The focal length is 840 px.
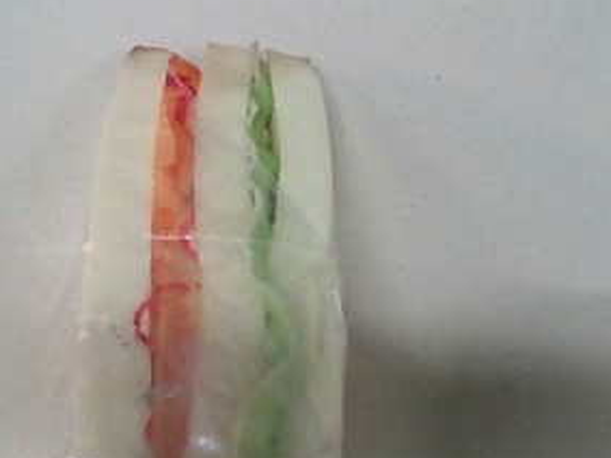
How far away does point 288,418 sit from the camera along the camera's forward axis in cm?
14.0

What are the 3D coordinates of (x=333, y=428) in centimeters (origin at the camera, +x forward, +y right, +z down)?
(14.6, 0.5, 3.4)

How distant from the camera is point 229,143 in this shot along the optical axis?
0.17m

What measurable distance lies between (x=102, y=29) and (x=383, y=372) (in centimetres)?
11.2

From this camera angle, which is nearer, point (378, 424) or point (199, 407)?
point (199, 407)

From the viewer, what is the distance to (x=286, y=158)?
0.573 feet

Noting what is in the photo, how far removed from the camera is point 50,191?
0.21 meters

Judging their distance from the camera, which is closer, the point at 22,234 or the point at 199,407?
the point at 199,407

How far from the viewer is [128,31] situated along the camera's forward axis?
0.684 ft

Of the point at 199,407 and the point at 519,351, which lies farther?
the point at 519,351

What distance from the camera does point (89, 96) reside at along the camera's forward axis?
0.686 feet

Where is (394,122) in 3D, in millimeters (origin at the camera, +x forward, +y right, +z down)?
(211, 22, -27)

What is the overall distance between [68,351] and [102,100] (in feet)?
0.21

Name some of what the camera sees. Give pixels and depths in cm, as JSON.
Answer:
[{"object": "wrapped wedge sandwich", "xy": [210, 385], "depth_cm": 13.7}]

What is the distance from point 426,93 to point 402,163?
0.060 ft

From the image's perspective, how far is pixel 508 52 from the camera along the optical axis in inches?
8.28

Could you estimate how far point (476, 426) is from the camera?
0.21 metres
